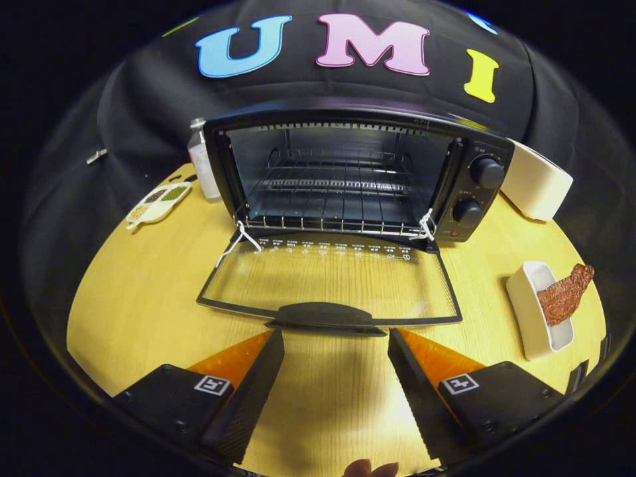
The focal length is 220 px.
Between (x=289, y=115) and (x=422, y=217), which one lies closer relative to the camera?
(x=289, y=115)

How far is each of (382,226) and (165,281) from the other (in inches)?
12.53

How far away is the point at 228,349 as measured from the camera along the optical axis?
109mm

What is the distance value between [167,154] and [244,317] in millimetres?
769

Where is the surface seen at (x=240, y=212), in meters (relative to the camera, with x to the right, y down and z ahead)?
(-0.102, -0.040, 0.271)

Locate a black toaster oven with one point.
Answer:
(356, 172)

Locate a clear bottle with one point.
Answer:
[203,162]

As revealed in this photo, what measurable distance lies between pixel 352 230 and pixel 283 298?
12.2cm

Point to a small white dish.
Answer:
(534, 311)

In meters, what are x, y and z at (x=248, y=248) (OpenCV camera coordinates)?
(-0.099, 0.015, 0.295)

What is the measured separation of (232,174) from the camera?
0.231 meters

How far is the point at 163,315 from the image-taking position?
8.62 inches

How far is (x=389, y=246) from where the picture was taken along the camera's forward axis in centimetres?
27.6

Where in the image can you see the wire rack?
(336,199)

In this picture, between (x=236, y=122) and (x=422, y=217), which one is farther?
(x=422, y=217)

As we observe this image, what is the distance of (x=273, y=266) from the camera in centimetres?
26.7

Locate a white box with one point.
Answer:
(534, 182)

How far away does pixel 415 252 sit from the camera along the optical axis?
0.870 feet

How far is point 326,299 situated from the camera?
22.6cm

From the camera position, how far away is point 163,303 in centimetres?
23.2

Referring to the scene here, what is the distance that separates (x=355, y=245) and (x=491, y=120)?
83.3 centimetres
